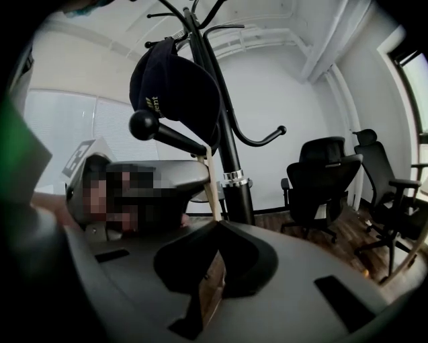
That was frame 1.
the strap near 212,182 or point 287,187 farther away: point 287,187
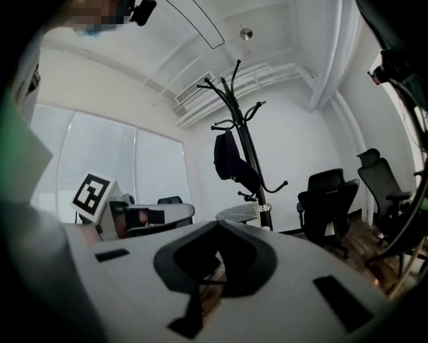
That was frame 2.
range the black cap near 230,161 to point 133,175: 165.6 centimetres
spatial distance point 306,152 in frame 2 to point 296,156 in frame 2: 19.3 centimetres
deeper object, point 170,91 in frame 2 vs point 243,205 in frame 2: point 170,91 in frame 2
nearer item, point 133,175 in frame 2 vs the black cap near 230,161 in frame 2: the black cap near 230,161 in frame 2
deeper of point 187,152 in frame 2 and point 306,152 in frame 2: point 187,152 in frame 2
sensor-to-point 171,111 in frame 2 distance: 229.3 centimetres
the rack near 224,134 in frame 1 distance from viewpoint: 15.6 centimetres
